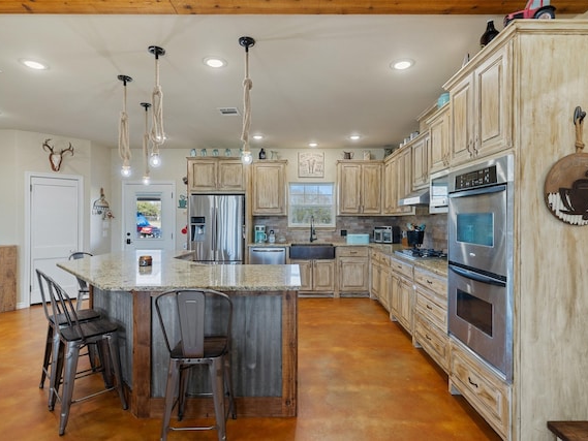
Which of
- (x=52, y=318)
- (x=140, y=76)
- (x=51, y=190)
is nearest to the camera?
(x=52, y=318)

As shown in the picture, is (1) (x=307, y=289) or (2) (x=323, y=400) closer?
(2) (x=323, y=400)

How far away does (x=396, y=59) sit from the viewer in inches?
108

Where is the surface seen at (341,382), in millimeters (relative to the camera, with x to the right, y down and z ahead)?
(392, 1334, 2713)

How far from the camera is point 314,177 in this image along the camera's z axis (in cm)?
617

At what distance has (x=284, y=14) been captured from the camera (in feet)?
7.09

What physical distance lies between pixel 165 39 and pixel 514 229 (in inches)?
104

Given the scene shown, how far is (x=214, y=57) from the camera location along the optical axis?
8.97 feet

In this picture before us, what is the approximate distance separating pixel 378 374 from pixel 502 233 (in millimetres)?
1695

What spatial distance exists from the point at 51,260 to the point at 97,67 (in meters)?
3.76

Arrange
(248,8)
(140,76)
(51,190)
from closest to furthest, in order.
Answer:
(248,8), (140,76), (51,190)

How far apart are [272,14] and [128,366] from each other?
8.78 feet

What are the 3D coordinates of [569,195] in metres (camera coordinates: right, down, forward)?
(1.44, -0.13, 1.69)

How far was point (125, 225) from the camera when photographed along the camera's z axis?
6311mm

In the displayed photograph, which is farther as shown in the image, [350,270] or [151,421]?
[350,270]

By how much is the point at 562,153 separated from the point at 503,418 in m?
1.48

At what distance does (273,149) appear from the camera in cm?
617

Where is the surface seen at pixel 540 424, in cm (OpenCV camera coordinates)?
(131, 108, 172)

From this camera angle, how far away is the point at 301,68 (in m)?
2.92

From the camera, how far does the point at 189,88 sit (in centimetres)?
339

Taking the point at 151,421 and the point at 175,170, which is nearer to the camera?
the point at 151,421

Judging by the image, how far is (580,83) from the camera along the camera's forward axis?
5.58 feet

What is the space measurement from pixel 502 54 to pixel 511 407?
75.7 inches
